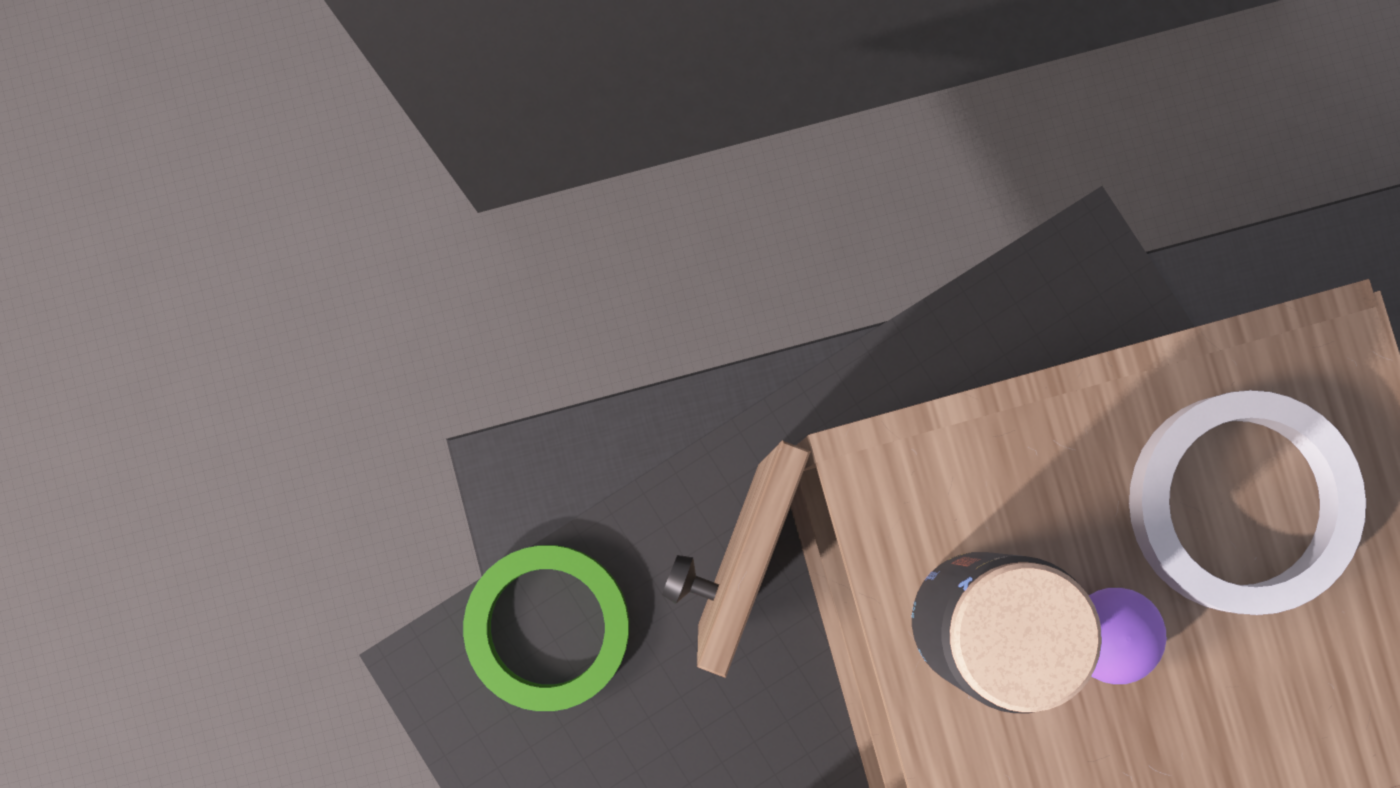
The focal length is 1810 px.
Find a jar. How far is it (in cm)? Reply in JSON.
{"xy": [1007, 630], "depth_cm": 70.1}
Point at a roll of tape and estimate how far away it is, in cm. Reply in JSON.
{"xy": [1329, 477], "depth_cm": 81.6}
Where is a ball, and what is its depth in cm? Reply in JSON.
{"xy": [1127, 635], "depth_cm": 78.6}
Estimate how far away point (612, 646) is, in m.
1.155
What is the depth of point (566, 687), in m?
1.153
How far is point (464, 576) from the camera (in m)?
2.074
